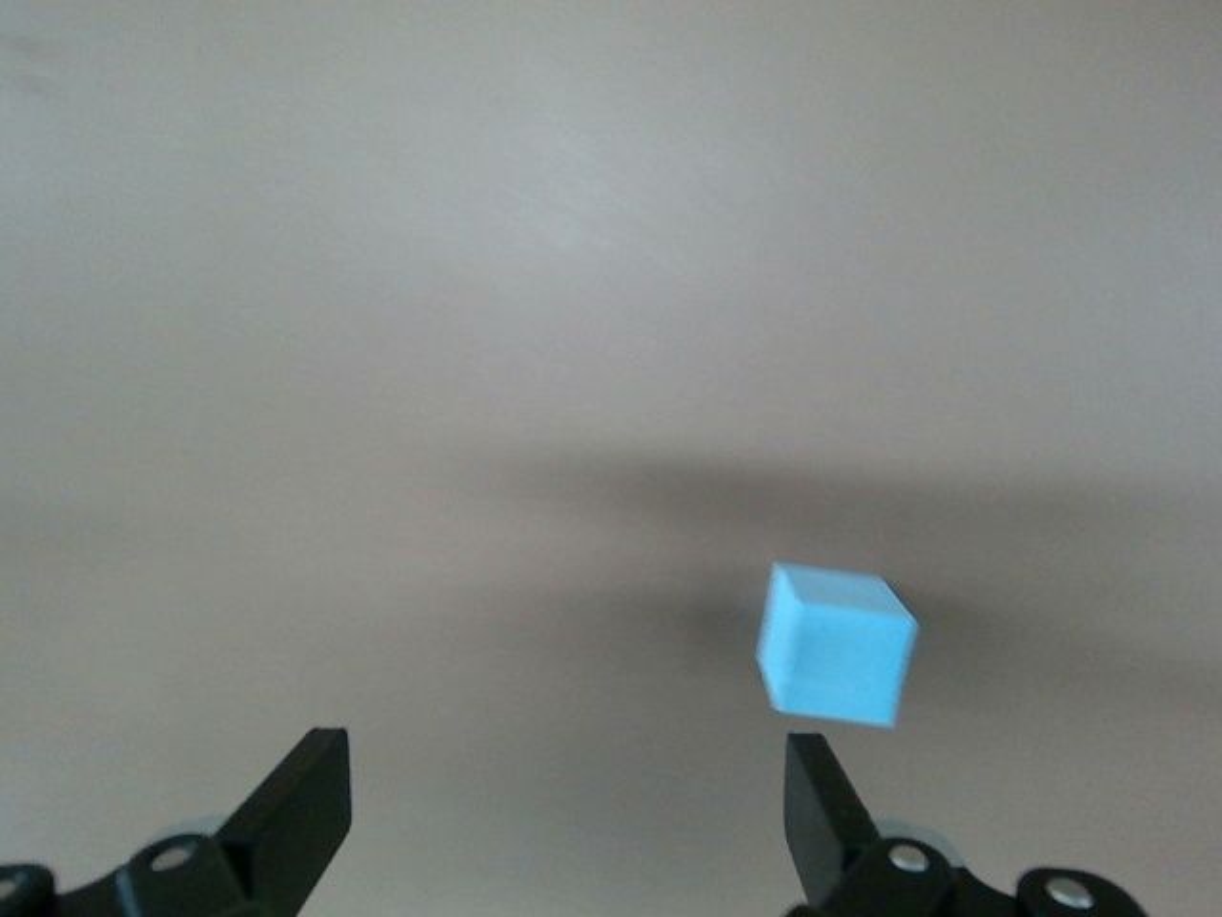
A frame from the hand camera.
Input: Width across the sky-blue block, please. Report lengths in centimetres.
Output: 8.2
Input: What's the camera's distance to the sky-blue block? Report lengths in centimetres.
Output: 38.3
